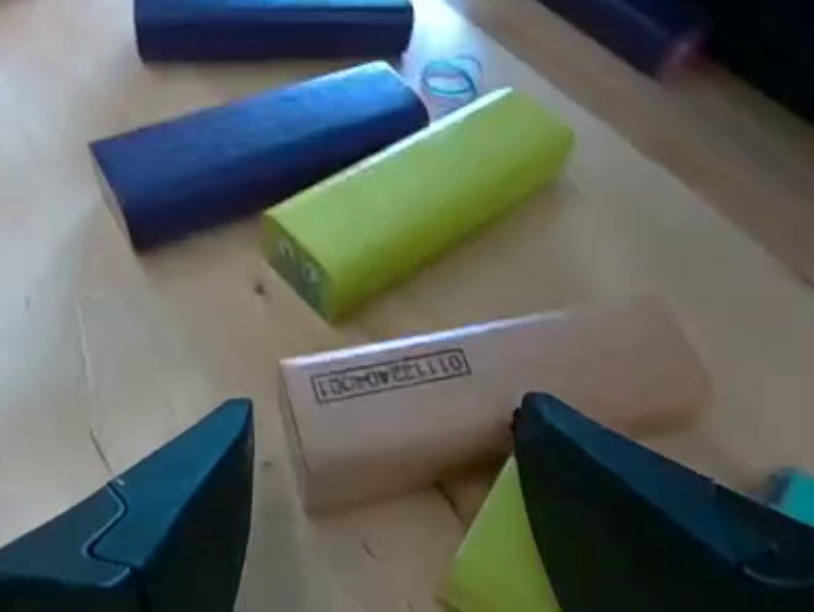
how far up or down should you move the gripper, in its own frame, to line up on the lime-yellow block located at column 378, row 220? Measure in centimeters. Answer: 2.6 up
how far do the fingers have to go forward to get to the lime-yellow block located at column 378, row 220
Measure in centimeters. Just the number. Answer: 3.9
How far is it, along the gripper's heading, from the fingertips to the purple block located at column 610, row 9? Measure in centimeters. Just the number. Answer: 12.5
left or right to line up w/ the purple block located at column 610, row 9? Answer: right
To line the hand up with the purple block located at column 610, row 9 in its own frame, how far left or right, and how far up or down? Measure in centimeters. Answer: 7.4 right; 7.2 up
